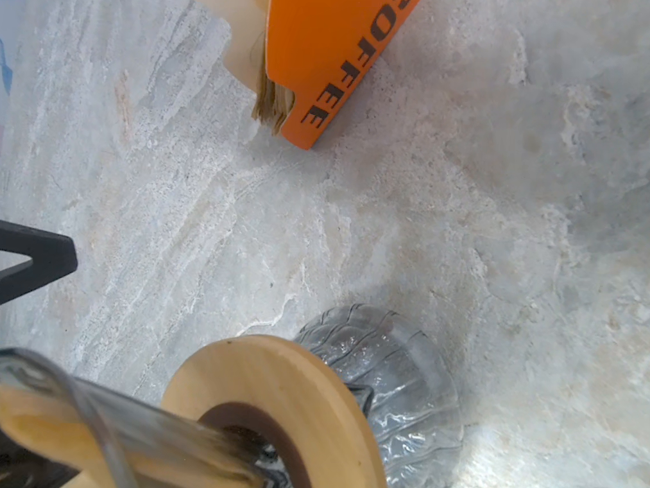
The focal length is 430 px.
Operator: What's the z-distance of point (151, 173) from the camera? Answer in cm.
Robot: 36.8 cm
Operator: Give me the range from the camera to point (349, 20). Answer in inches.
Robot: 8.2 in
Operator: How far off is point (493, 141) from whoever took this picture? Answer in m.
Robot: 0.210 m
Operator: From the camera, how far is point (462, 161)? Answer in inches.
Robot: 8.6 in
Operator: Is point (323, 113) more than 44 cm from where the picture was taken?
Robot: no
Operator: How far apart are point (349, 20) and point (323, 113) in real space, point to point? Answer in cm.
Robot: 5.5 cm
